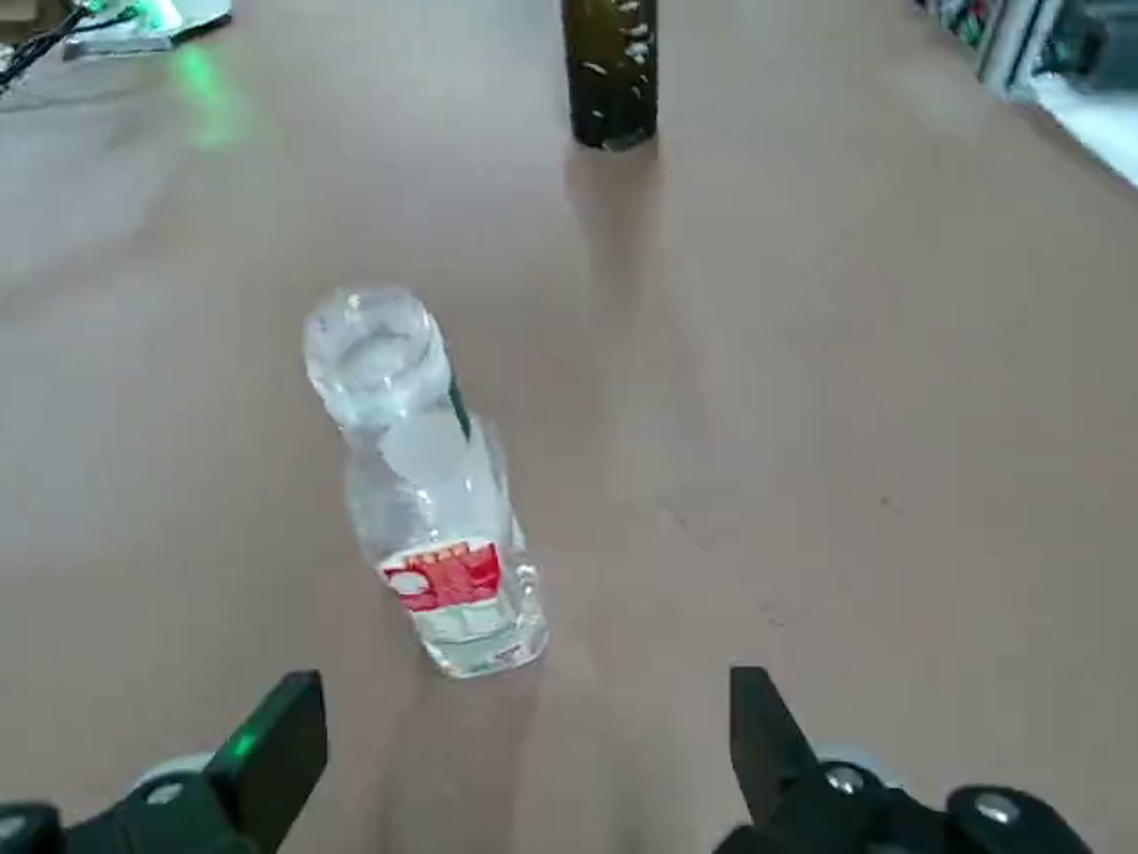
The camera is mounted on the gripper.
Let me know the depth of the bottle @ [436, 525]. 23.8 centimetres, roughly.
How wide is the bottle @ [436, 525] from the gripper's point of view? About 6.1 centimetres, judging by the image.
